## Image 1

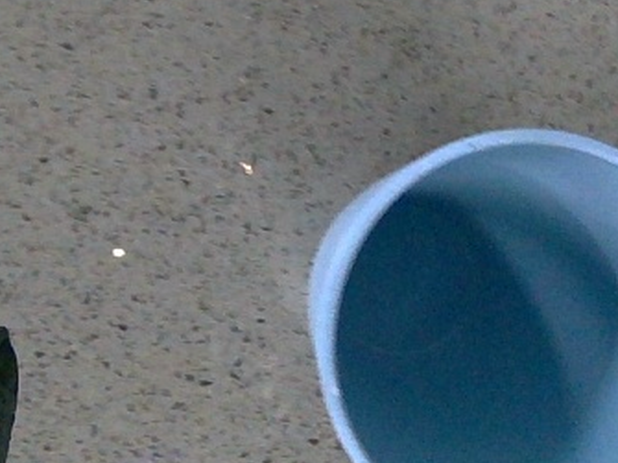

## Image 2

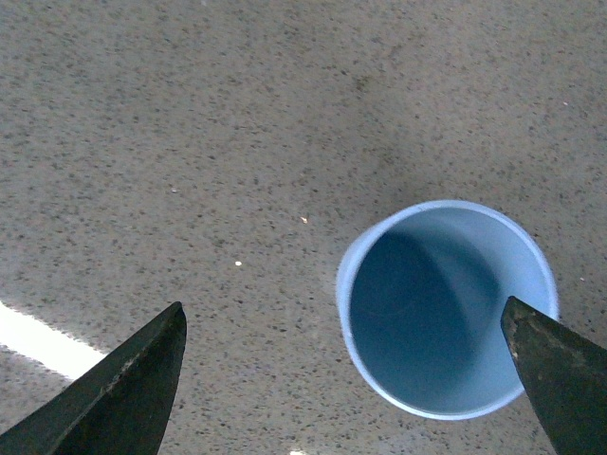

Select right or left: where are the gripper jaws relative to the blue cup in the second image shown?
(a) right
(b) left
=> b
